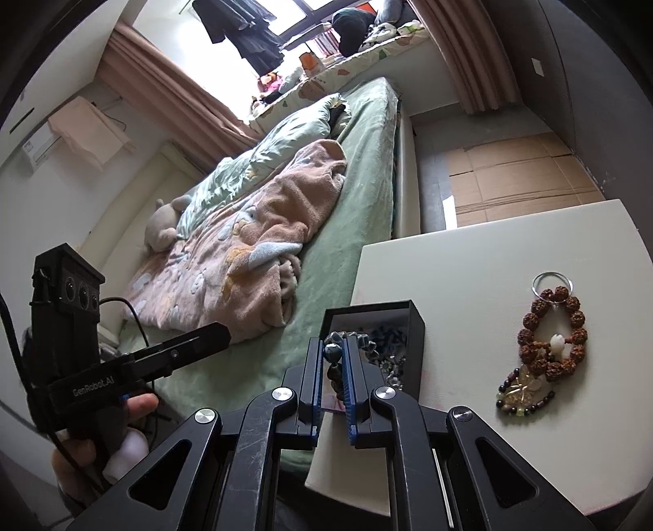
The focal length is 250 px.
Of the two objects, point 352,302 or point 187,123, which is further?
point 187,123

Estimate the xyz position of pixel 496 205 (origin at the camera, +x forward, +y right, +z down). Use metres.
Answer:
(0.773, 0.631, -0.289)

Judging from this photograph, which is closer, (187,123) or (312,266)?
(312,266)

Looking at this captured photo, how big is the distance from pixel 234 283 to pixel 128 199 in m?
2.082

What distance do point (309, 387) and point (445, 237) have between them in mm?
303

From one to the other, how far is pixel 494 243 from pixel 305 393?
29.7 cm

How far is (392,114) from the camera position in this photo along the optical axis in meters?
0.874

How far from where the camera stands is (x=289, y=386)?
0.084m

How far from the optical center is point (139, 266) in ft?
5.186

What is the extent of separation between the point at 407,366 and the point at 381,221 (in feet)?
1.189

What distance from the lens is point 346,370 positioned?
92 millimetres

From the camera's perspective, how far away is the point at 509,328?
206 mm

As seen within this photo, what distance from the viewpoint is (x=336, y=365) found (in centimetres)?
11.5

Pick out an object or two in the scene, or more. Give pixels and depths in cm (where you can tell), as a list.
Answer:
- grey-blue bead bracelet (333,353)
- brown bead bracelet (551,335)
- box (412,327): 22.2 cm

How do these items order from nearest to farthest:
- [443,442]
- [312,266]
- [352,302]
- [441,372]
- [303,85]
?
[443,442] < [441,372] < [352,302] < [312,266] < [303,85]

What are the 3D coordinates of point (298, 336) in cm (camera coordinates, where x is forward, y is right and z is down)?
(36.9, -4.7, 8.3)

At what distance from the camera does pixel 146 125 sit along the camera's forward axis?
1588mm

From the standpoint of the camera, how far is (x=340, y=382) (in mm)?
115
